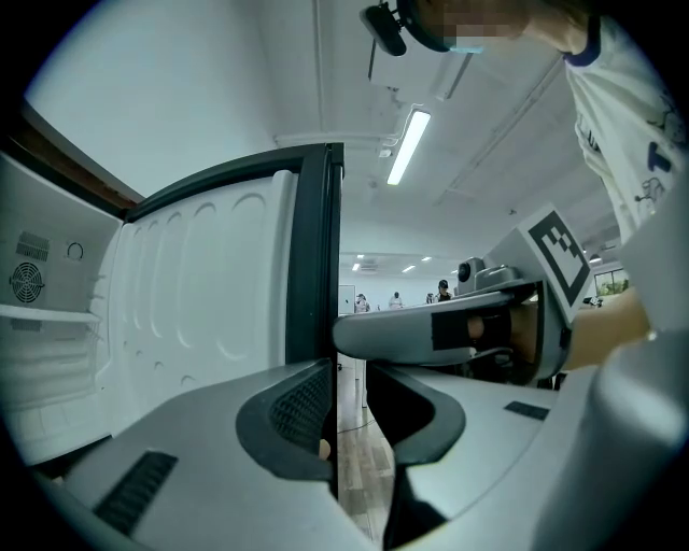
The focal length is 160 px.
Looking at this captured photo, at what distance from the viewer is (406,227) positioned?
3194 millimetres

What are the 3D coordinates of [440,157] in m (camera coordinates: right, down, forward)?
(1.446, -1.859, 1.948)

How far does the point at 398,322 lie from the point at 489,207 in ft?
14.960

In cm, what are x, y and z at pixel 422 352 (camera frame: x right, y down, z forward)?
(3.5, 3.4, 6.8)

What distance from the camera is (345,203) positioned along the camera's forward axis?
9.827 feet

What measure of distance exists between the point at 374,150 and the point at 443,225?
245.6 centimetres

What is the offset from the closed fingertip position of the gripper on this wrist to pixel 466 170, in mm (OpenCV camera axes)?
(2038, -1897, 1983)

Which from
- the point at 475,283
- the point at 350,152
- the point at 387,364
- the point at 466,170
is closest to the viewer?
the point at 387,364

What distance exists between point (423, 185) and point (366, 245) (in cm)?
160.9

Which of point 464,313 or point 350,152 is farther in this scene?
point 350,152

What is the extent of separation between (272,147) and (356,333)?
2087mm

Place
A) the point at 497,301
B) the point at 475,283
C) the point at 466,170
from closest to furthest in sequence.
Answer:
1. the point at 497,301
2. the point at 475,283
3. the point at 466,170

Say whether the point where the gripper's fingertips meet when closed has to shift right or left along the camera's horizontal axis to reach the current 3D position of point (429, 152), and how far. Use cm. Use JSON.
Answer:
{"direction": "right", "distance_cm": 120.9}

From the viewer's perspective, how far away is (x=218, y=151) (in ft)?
2.204

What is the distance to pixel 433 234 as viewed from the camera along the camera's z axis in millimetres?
3237

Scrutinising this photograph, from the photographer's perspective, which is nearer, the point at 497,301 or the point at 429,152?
the point at 497,301

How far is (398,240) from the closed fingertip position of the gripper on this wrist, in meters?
3.402

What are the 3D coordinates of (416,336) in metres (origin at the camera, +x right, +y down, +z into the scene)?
(0.032, 0.027, 0.069)

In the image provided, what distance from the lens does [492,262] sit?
0.097 meters

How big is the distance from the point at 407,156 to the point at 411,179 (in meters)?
0.945

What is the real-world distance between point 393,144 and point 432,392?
2152mm

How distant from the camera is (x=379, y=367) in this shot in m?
0.086

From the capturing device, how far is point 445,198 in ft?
9.765

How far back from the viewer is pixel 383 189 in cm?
269.4

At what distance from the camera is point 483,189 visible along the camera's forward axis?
2444 millimetres

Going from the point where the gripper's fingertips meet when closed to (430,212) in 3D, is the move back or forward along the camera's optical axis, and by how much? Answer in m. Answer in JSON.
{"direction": "forward", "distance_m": 3.068}

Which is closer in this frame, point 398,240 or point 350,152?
point 350,152
